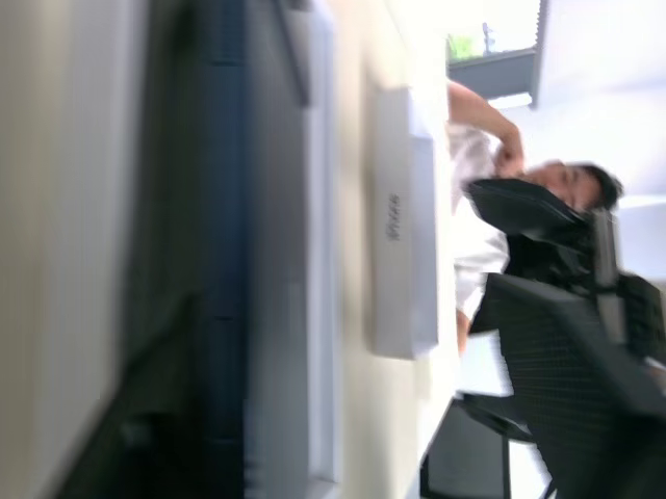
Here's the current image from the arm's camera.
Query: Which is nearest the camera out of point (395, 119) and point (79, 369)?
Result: point (79, 369)
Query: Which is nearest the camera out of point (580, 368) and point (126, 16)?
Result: point (580, 368)
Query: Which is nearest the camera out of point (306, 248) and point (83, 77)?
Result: point (83, 77)
